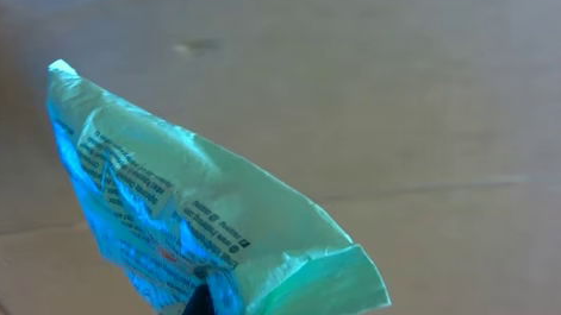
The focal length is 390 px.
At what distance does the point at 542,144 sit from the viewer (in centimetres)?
20.2

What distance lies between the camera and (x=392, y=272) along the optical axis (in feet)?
0.831

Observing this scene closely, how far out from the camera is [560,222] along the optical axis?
22.3cm

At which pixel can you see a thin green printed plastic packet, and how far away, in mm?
(184,215), 81 mm

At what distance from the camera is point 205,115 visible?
0.210 metres

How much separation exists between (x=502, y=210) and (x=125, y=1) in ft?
0.743

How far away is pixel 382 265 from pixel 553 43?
148 millimetres

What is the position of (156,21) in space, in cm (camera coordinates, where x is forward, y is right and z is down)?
(18.7, -6.2, -6.7)

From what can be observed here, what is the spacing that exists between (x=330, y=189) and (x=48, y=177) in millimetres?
182

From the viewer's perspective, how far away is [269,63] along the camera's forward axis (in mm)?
193

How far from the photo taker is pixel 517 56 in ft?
0.598

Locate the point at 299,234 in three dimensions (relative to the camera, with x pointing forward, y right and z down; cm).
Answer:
(7.8, 0.4, 1.6)

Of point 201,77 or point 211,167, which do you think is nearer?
point 211,167

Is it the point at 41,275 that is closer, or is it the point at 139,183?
the point at 139,183

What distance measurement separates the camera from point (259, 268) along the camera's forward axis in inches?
2.90

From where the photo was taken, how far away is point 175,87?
8.01 inches

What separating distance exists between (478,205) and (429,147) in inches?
1.82

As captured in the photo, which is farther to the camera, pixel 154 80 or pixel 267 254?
pixel 154 80
